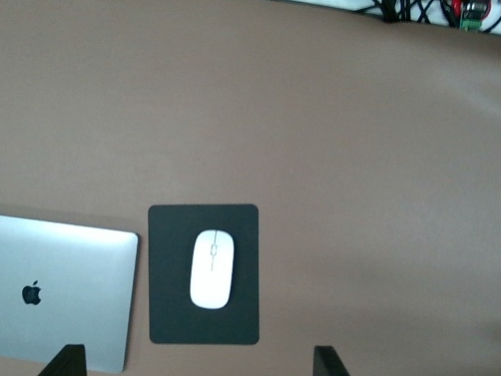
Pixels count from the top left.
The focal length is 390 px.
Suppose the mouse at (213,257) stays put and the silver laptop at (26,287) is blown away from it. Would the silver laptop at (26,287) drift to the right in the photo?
No
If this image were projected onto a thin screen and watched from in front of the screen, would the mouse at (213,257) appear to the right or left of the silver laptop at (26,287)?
Right
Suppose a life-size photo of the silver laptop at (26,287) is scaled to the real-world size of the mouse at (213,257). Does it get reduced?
Yes
